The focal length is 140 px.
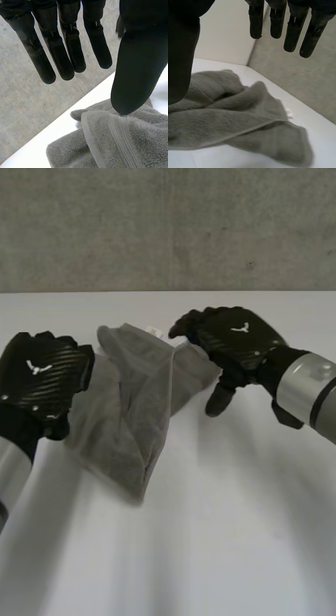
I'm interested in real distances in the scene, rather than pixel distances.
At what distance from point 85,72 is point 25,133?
0.440 metres

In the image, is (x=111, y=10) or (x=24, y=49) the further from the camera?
(x=111, y=10)

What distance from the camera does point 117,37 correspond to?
2.711 ft

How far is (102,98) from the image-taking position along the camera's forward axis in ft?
2.049

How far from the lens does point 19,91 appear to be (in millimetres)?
670

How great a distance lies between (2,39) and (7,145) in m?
0.498

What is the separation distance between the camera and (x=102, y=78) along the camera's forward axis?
808 millimetres

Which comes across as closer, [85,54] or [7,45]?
[7,45]

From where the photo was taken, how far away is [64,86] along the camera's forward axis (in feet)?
2.424

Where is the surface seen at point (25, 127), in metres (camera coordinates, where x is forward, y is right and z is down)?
(0.689, -0.286, 0.218)

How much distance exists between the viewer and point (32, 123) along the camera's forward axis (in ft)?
2.286

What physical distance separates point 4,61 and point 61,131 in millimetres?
413

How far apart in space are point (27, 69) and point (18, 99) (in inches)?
6.09

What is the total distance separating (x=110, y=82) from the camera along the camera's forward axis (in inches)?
28.89

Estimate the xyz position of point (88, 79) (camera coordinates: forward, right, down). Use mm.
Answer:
(781, 28, -28)

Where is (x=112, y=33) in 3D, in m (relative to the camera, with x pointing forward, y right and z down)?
(0.814, 0.171, -0.300)

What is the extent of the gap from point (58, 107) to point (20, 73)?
249mm

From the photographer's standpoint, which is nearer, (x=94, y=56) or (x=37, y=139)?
(x=37, y=139)

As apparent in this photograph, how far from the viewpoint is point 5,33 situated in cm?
64.0

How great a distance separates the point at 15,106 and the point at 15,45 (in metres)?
0.288

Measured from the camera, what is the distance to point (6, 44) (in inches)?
25.32
